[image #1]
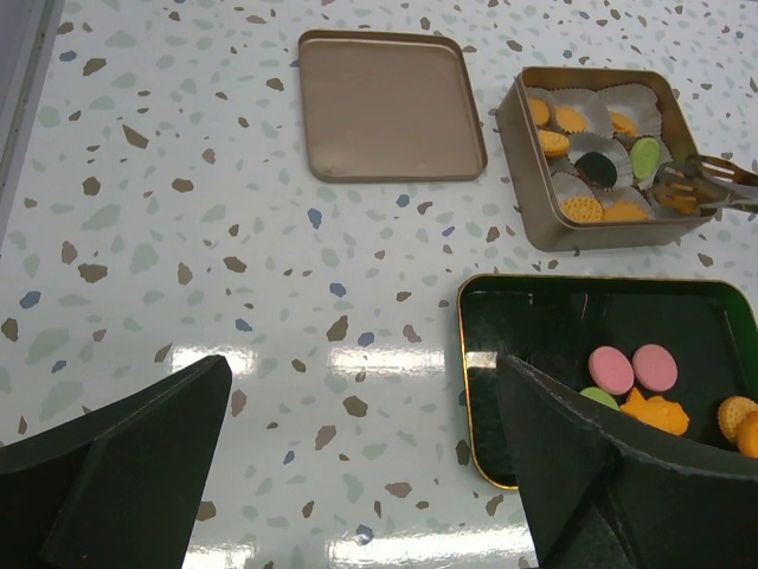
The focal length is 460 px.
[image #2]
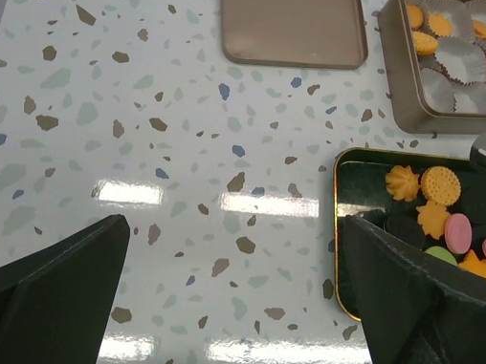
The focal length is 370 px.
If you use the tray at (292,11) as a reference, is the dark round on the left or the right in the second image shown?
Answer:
right
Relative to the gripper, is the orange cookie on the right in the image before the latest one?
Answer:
yes
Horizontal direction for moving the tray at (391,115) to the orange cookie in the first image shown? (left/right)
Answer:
right
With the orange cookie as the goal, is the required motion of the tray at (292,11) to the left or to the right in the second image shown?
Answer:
right
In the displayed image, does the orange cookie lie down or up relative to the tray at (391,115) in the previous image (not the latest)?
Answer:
down
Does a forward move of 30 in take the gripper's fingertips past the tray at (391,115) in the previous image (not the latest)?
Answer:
yes
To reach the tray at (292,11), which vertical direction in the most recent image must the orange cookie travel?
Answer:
up
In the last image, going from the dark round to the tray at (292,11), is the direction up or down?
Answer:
up
